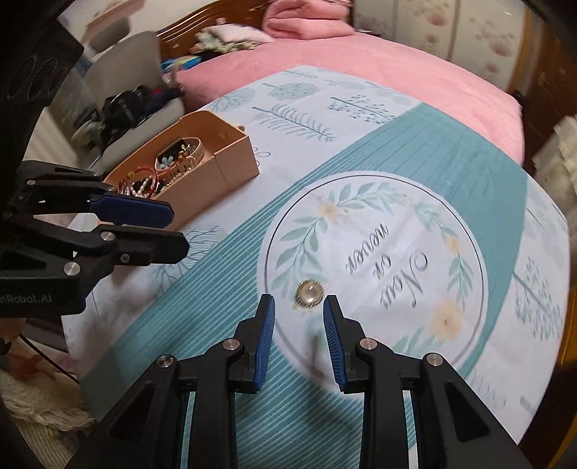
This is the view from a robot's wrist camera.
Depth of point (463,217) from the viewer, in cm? About 17.4 centimetres from the camera.
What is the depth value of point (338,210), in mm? About 193 millimetres from the camera.
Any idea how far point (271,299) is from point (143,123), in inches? My estimate is 45.8 inches.
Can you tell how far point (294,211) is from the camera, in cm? It's about 19.7 centimetres away.
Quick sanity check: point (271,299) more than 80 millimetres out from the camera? yes
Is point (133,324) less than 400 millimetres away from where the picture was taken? yes
